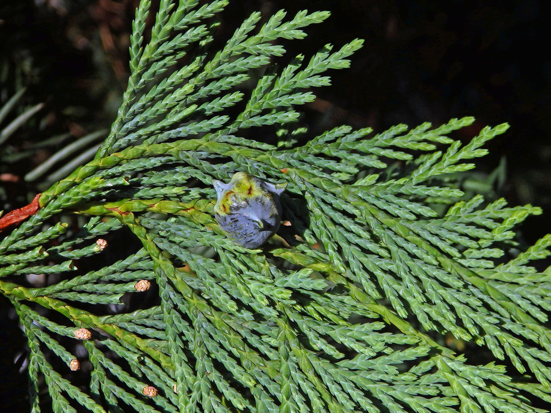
> What gripper opening do I need for the bluish cone scale in cm? No need to be exact.
It's about 1 centimetre across.
> Camera-to-bluish cone scale range in cm? No need to be exact.
The bluish cone scale sits about 9 centimetres away.
